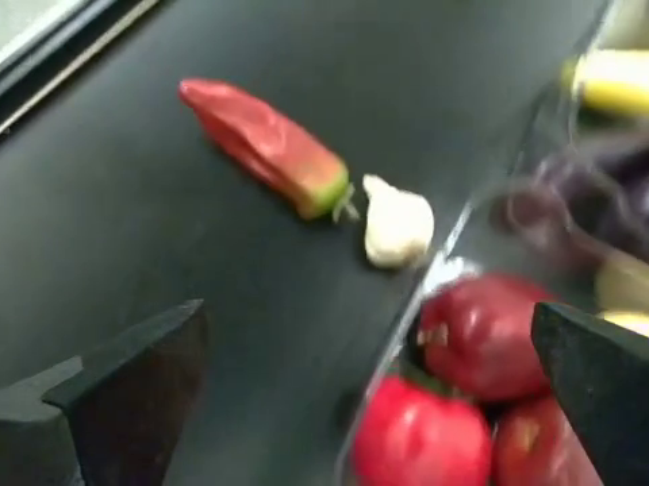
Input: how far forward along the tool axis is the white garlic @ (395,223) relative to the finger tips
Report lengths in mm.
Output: approximately 156 millimeters
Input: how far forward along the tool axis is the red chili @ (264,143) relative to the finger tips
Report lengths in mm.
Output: approximately 181 millimeters
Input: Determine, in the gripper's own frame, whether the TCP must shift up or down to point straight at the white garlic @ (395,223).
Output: down
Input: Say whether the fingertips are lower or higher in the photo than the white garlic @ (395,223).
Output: lower
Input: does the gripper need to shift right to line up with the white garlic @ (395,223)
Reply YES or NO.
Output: YES
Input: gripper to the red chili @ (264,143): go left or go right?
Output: left
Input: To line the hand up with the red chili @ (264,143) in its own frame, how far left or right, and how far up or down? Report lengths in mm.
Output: left: 56 millimeters, up: 23 millimeters
